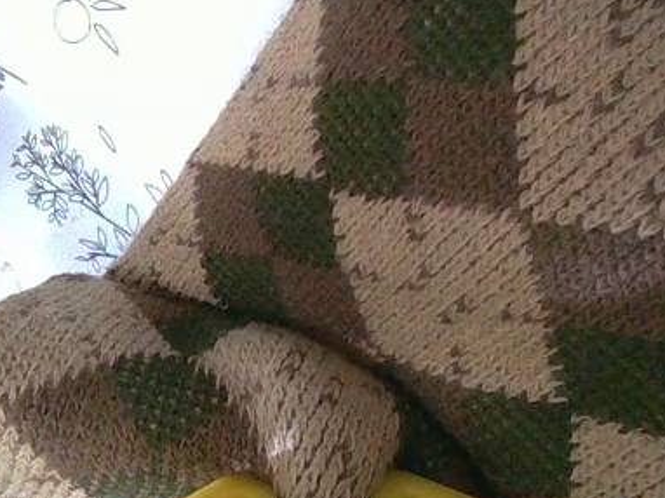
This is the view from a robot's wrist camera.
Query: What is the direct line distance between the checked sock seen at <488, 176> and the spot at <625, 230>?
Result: about 0.015 m
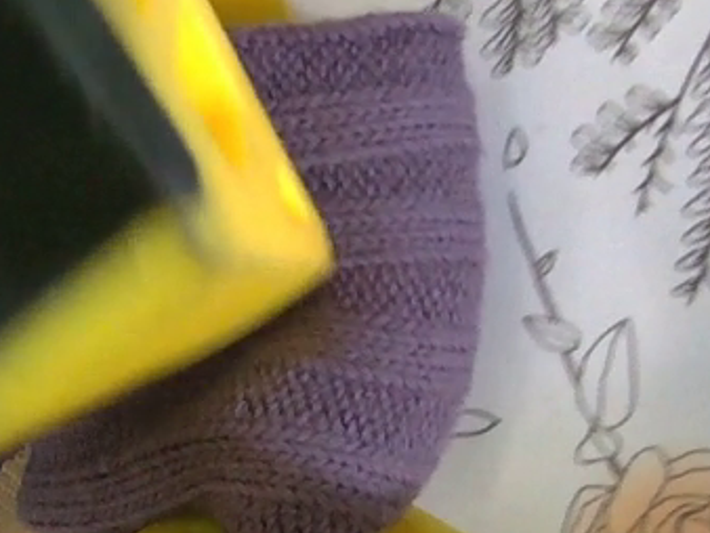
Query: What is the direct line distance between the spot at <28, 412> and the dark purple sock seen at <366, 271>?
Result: about 0.036 m
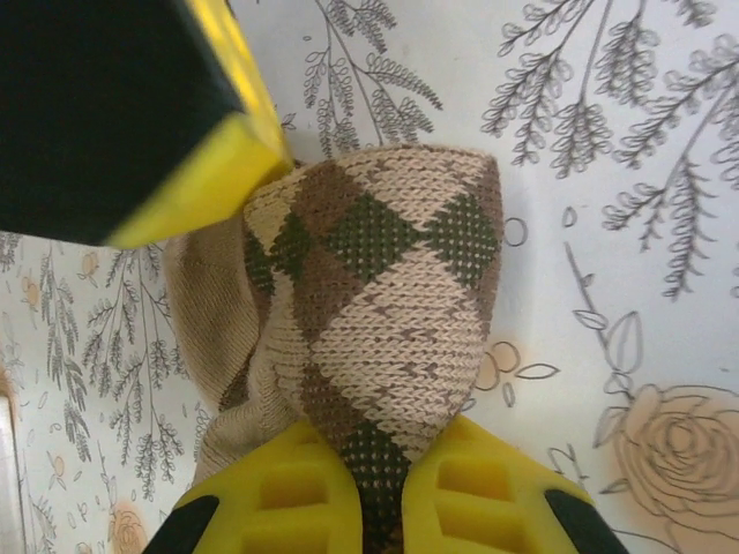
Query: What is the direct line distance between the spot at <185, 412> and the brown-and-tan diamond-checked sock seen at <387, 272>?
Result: about 0.125 m
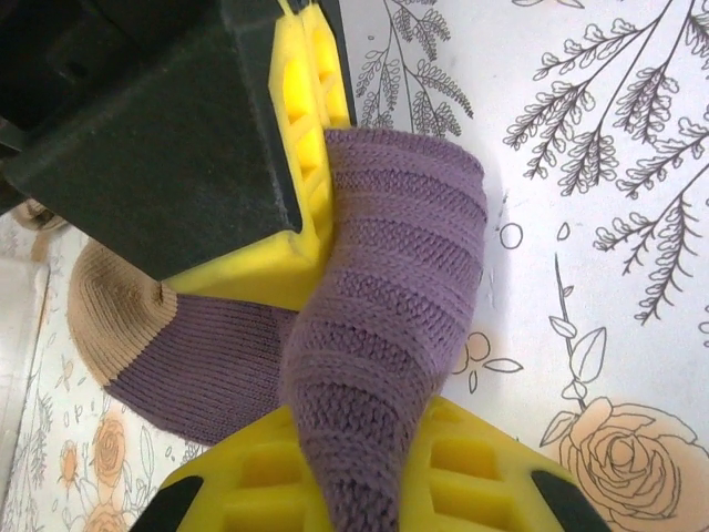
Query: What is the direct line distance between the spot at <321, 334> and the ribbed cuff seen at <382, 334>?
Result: about 0.010 m
